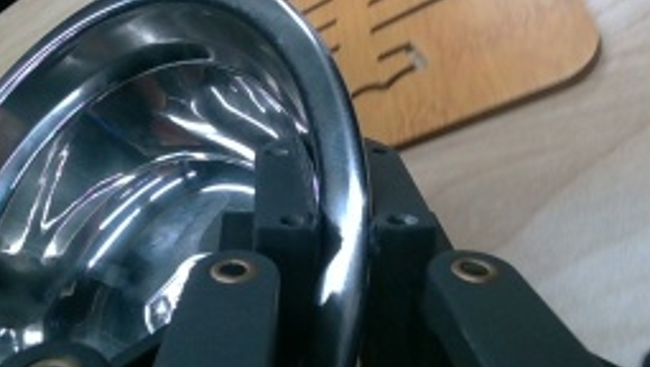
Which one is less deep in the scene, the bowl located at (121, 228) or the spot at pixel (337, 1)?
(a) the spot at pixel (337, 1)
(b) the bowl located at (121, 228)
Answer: (b) the bowl located at (121, 228)
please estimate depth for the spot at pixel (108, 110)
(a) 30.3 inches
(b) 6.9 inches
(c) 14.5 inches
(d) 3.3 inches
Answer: (b) 6.9 inches
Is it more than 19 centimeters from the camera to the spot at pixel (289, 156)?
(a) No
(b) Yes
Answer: (a) No
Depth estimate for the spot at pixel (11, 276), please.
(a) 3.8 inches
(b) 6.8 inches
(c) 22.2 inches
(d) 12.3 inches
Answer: (b) 6.8 inches
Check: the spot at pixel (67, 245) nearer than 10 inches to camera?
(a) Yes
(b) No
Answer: (a) Yes
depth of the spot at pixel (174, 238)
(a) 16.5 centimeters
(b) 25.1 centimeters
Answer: (a) 16.5 centimeters
